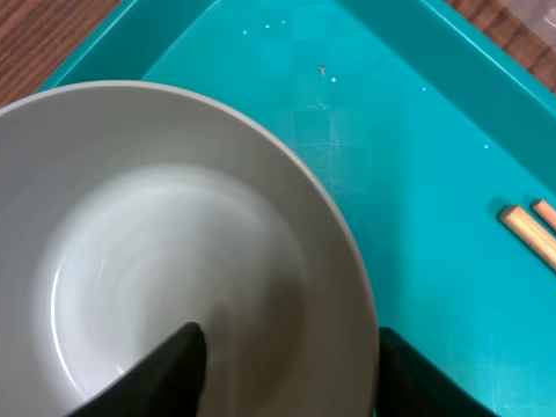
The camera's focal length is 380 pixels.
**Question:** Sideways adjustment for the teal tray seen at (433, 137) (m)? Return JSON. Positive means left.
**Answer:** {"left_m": -0.050}

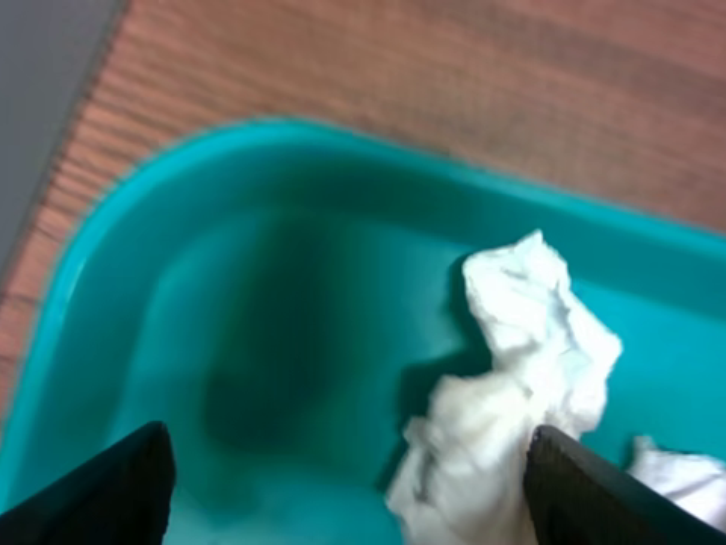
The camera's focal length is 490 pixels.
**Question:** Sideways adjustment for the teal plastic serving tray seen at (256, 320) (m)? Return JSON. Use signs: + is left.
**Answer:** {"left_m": 0.021}

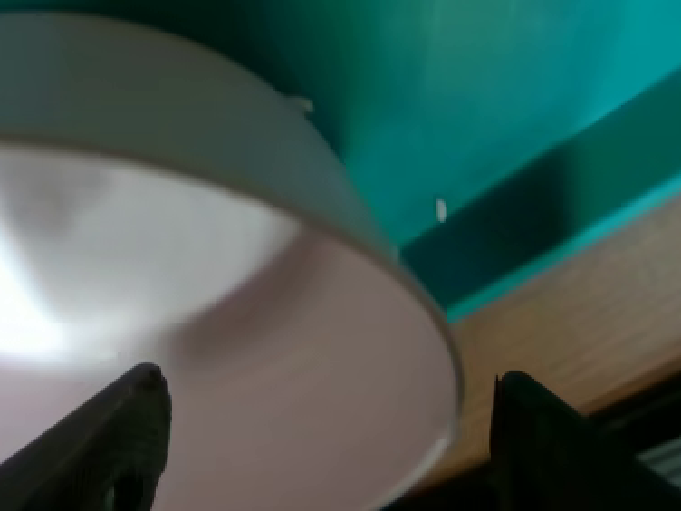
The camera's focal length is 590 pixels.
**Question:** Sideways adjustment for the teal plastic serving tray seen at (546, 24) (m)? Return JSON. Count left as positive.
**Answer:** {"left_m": -0.038}

